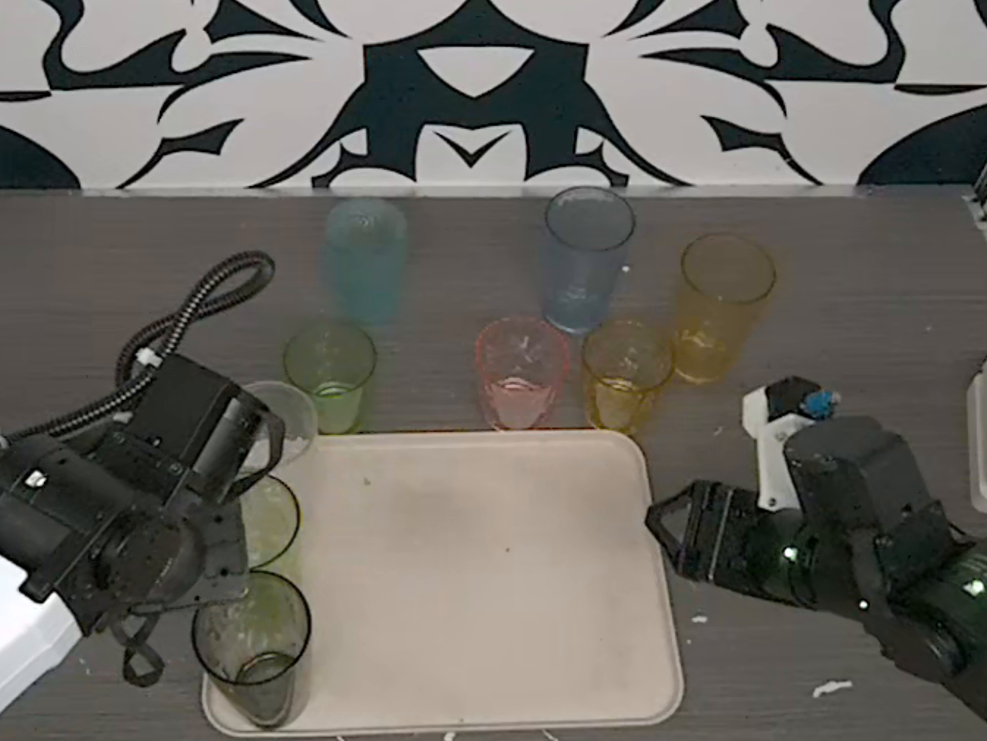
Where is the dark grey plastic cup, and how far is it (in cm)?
(254, 648), 87.5 cm
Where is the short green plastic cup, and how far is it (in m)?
(333, 363), 1.046 m
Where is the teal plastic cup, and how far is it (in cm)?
(365, 235), 110.1 cm
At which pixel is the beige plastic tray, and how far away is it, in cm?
(459, 585), 94.8 cm
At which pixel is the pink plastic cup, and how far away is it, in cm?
(522, 363), 98.7 cm
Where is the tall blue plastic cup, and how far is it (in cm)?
(589, 227), 103.0 cm
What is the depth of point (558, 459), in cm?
102.2
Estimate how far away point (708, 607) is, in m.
0.94
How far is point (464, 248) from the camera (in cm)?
126.2
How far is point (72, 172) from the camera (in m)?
1.27
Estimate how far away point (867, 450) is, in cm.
60.2
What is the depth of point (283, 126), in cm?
121.7
